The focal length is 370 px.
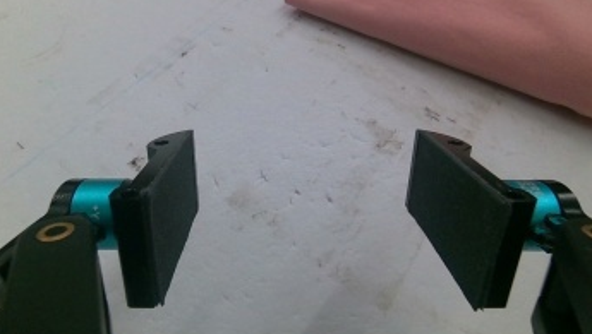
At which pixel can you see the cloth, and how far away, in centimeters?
[489, 17], 19.6 centimeters

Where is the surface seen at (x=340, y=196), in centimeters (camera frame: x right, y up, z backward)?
(1.9, -1.3, -16.4)

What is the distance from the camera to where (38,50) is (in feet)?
0.669

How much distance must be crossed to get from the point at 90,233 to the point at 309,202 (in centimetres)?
10.4

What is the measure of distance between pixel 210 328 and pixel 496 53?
183mm

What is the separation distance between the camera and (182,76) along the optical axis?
0.198m

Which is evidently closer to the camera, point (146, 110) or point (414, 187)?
point (414, 187)

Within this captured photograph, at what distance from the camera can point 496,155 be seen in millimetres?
181

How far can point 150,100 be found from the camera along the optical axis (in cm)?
18.7

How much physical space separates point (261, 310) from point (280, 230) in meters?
0.032

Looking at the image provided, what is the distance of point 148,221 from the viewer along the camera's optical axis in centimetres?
7.2

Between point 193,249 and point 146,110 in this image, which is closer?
point 193,249

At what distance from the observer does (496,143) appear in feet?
0.606

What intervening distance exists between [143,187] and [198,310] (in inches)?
3.08

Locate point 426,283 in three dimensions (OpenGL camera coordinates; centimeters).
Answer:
(4.9, -4.4, -14.6)

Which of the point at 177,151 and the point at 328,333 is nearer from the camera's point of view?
the point at 177,151

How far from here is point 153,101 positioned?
0.187m

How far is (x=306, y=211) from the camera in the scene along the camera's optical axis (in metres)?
0.159
